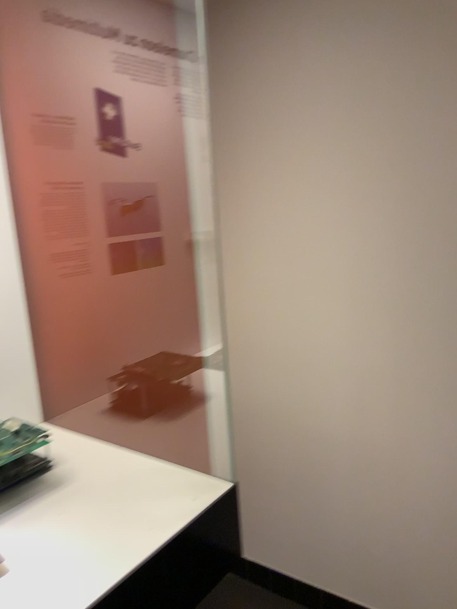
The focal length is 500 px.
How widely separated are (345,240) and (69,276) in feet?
2.53

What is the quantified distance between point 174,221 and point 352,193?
58 centimetres

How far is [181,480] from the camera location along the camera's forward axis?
92 cm

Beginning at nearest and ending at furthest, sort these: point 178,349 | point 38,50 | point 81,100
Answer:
point 38,50
point 81,100
point 178,349

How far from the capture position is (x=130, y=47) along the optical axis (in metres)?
1.41

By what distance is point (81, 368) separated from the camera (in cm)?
137

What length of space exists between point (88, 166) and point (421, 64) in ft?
2.88

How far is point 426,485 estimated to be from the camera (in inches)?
56.6

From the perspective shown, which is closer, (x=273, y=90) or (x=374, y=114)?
(x=374, y=114)

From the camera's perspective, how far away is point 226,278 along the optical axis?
1675mm

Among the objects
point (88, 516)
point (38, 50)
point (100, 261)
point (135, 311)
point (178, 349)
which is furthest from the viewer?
point (178, 349)

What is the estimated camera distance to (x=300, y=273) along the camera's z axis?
61.0 inches

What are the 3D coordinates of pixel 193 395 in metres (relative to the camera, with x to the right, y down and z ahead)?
(-0.09, 0.27, 1.38)

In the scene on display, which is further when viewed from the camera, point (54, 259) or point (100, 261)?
point (100, 261)

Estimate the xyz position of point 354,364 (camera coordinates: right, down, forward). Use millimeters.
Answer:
(378, 197, 1499)

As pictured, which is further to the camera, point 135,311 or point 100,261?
point 135,311

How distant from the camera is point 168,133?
1.62 m

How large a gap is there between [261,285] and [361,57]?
712 mm

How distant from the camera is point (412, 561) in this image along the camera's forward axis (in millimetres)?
1512

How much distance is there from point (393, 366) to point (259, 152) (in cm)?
75

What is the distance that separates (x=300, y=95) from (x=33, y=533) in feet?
4.12

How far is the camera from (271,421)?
67.7 inches

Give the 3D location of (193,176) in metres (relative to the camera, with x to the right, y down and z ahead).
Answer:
(-0.09, -0.30, 1.25)
